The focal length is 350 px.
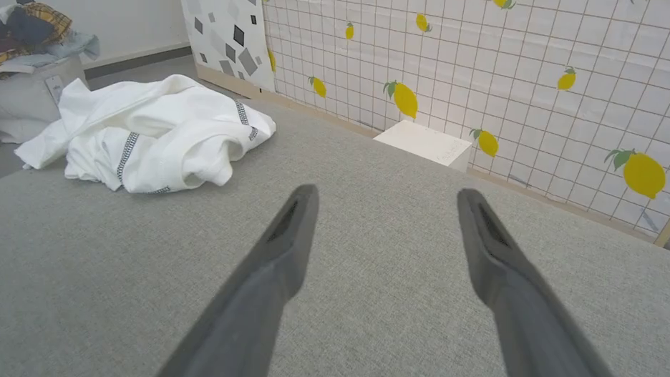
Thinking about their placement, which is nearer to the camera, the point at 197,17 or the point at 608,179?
the point at 608,179

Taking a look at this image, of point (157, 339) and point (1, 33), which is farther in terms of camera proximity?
point (1, 33)

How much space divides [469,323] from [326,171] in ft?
0.743

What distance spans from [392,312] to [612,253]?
0.215 metres

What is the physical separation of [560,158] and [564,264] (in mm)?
590

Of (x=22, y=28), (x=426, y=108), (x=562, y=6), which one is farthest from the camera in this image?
(x=22, y=28)

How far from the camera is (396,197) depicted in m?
0.362

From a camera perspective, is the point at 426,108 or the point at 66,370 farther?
the point at 426,108

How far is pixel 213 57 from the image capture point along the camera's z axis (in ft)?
4.936

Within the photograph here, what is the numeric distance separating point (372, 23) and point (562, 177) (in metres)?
0.623

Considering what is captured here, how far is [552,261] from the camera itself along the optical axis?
285mm

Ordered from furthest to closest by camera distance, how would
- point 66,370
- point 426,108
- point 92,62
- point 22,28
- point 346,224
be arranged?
point 92,62 > point 22,28 > point 426,108 > point 346,224 > point 66,370

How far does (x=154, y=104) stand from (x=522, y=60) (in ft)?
2.320

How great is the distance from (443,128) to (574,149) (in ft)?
1.055

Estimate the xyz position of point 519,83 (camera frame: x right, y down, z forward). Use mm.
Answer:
(417, -237, 741)

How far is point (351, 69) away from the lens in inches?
41.44

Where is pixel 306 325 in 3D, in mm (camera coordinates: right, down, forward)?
(-18, 93, 250)

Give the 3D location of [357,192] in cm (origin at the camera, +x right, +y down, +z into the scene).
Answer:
(2.5, 0.5, 37.0)

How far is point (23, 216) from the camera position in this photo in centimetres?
37.1

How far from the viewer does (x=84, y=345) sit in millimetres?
255

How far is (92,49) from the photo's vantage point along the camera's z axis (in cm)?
129.3

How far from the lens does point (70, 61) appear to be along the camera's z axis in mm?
1247

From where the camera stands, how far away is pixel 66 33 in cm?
118.8
